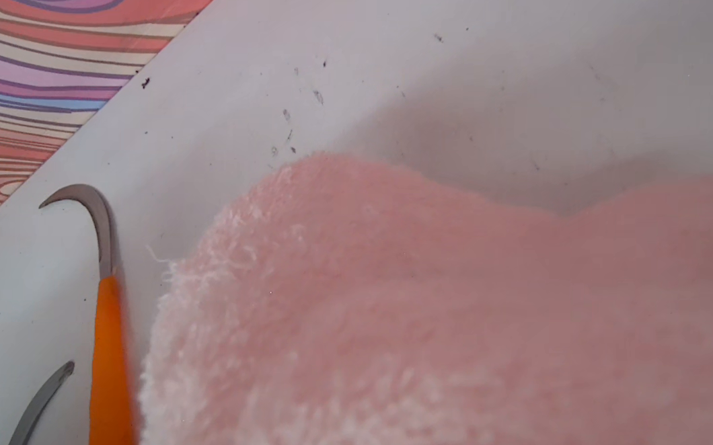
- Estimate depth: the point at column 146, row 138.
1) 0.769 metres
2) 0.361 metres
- 2)
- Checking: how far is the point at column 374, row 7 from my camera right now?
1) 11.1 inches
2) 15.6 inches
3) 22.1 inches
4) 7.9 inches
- 1)
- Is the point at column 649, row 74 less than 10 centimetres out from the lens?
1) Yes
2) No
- 2)
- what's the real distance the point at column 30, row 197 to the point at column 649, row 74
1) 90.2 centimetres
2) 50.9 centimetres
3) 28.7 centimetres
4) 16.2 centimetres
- 2)
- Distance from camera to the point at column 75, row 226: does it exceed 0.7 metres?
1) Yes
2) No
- 2)
